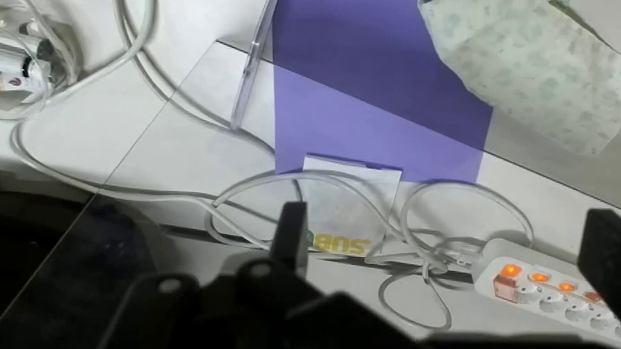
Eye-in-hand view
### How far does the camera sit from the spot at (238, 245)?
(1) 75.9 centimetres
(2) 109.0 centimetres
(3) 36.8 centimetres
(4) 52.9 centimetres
(1) 75.9 centimetres

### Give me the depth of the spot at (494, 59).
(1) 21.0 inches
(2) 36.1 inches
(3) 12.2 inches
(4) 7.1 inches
(1) 21.0 inches

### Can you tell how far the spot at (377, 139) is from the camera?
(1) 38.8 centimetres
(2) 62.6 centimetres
(2) 62.6 centimetres

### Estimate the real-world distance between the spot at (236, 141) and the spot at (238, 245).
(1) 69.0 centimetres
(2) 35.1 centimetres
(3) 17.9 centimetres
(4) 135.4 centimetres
(3) 17.9 centimetres

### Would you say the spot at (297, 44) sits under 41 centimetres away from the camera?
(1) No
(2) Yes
(1) No

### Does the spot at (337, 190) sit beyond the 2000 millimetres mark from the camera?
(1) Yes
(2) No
(2) No

